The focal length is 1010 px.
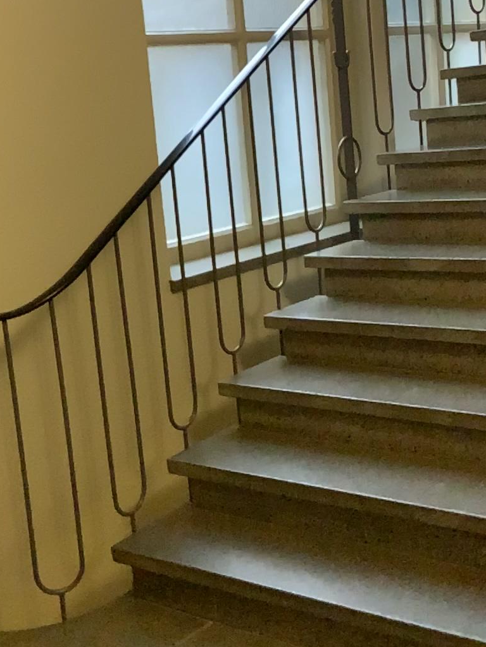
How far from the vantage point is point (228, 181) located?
399cm

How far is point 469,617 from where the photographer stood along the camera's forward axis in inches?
98.2

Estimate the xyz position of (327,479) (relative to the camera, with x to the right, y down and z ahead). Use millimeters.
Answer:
(242, 452, 3001)

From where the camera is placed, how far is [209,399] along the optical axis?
376 centimetres

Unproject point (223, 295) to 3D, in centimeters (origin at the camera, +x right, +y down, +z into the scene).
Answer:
(-8, -11, 382)

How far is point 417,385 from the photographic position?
3.20m

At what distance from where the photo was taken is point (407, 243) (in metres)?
3.94

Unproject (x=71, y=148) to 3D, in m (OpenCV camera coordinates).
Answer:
(-0.56, -0.58, 3.27)

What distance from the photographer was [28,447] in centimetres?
318

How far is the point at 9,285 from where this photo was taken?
3103 mm

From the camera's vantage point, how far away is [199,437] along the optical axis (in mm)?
3598

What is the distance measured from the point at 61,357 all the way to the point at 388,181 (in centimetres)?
174

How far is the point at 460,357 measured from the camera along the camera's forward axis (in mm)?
3243
